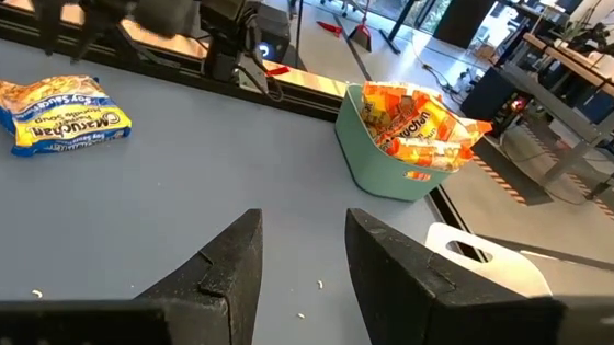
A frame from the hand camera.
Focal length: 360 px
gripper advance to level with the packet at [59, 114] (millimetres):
287
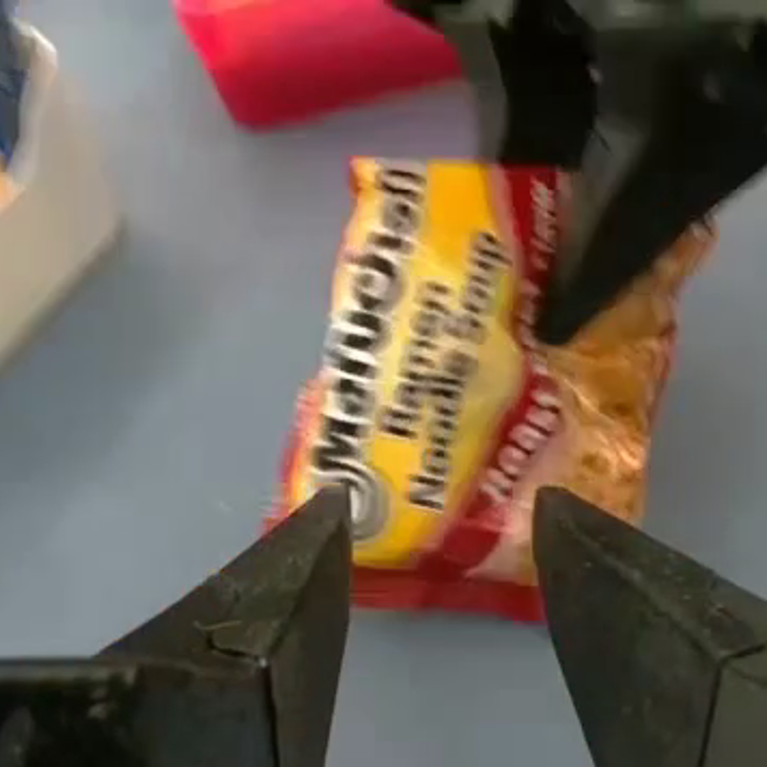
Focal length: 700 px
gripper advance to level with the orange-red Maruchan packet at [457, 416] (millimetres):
60
